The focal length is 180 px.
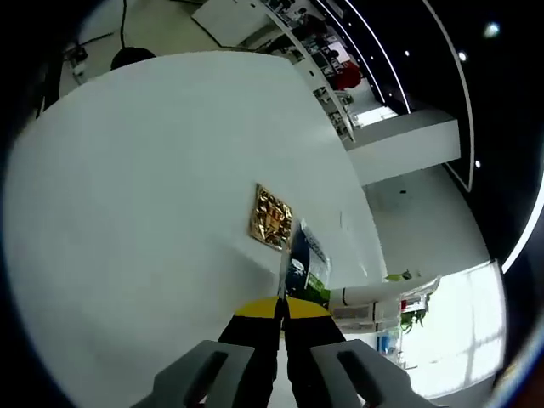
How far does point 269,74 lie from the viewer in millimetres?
317

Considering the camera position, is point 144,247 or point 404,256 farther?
point 404,256

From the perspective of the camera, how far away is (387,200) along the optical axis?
279.3cm

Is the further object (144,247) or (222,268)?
(222,268)

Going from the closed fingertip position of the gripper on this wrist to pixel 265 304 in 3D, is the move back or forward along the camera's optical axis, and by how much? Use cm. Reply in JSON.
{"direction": "back", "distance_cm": 3.2}

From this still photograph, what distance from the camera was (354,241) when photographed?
48.2 cm

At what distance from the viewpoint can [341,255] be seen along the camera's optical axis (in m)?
0.359

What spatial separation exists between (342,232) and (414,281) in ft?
0.762

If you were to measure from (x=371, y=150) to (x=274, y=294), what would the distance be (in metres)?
2.595

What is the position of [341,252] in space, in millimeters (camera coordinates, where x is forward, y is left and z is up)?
(363, -130, -79)

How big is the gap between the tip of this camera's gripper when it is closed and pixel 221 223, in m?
0.064

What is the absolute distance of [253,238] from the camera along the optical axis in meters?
0.165

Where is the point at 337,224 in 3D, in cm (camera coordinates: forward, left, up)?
(37.7, -12.3, -2.1)

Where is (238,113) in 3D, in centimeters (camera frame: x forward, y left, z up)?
(19.1, 5.1, 12.4)

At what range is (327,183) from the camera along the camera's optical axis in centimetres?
39.8

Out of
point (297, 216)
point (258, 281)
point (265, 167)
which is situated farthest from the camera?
point (297, 216)

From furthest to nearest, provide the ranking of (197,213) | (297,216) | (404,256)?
(404,256) → (297,216) → (197,213)

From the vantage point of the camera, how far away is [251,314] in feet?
0.275

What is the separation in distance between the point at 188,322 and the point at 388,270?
8.899 ft

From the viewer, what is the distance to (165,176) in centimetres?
10.4

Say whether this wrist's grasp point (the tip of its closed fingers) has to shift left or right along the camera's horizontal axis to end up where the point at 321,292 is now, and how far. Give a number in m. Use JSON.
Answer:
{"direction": "right", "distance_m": 0.062}

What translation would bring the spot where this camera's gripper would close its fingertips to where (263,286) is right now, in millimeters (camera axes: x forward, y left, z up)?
(33, 13, -16)

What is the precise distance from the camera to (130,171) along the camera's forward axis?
0.082m

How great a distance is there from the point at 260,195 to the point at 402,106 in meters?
5.410

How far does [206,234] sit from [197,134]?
88 mm

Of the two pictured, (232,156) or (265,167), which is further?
(265,167)

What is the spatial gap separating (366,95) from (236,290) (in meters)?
6.036
